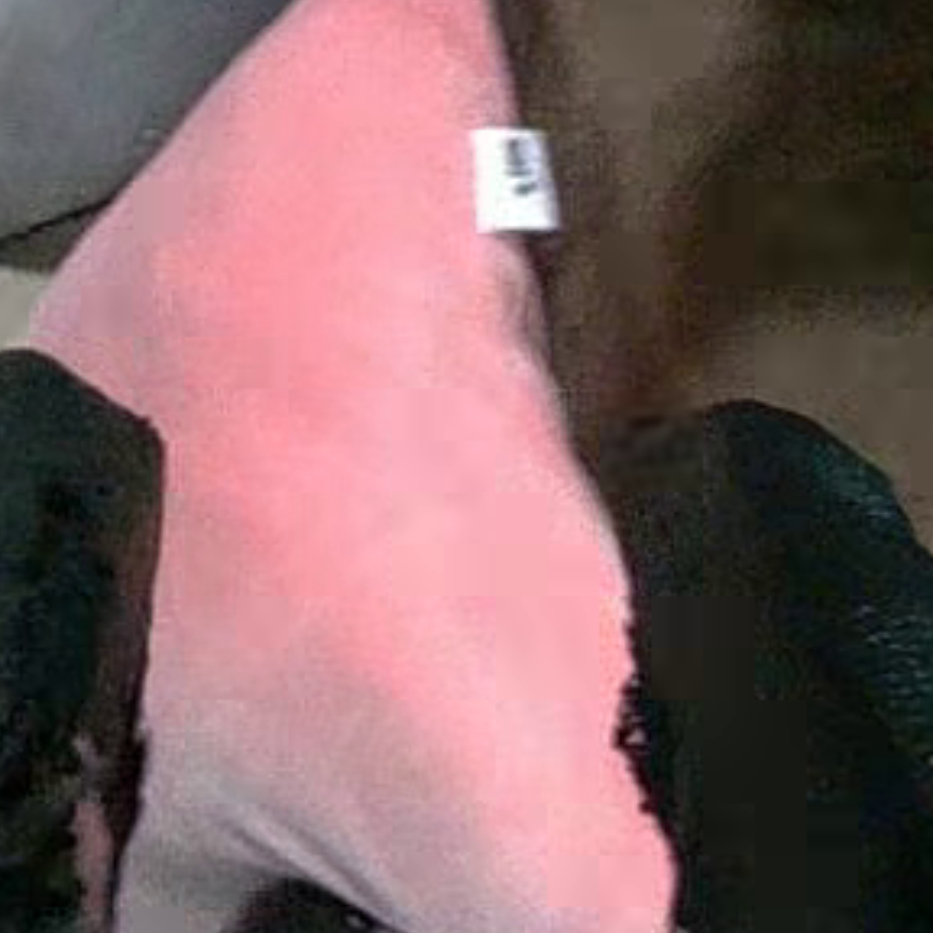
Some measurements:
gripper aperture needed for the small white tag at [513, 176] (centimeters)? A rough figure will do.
about 2 cm
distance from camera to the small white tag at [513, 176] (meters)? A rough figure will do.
about 0.30 m
